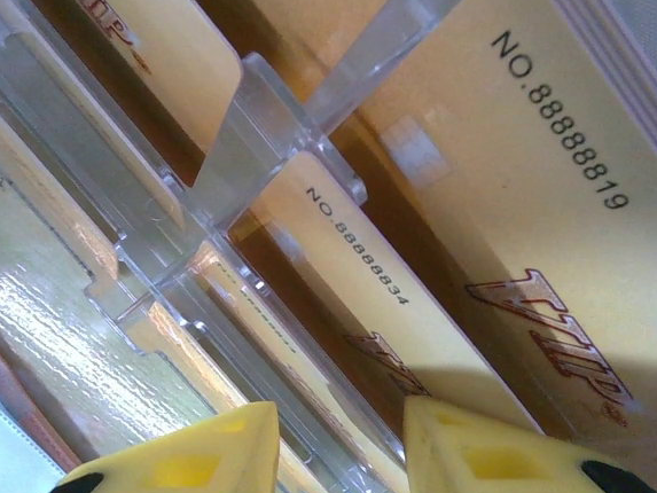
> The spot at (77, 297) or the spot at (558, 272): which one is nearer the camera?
The spot at (558, 272).
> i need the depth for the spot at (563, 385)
0.079 meters.
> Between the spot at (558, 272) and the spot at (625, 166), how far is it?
0.019 meters.
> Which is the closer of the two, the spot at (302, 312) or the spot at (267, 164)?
The spot at (267, 164).
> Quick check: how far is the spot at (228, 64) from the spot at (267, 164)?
0.018 meters.
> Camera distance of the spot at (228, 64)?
0.065 meters.
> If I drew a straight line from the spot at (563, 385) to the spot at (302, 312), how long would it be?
0.057 meters.
